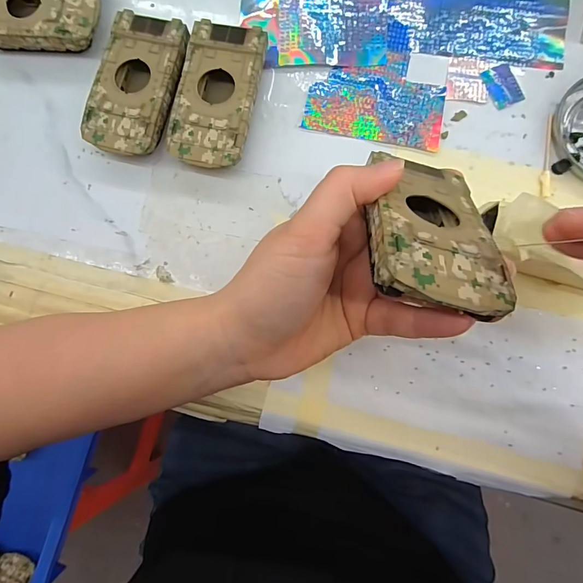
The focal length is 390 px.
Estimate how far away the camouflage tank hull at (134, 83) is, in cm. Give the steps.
Edges: (154, 17), (113, 154)
Physical span ≈ 9.9 cm
Apparent span = √((154 - 113)² + (154 - 17)²) = 143 px
Distance = focal length × physical span / apparent span = 390 × 9.9 / 143 = 27.0 cm
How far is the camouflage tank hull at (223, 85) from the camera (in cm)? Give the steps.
Edges: (231, 25), (197, 166)
Physical span ≈ 9.9 cm
Apparent span = √((231 - 197)² + (166 - 25)²) = 145 px
Distance = focal length × physical span / apparent span = 390 × 9.9 / 145 = 26.6 cm
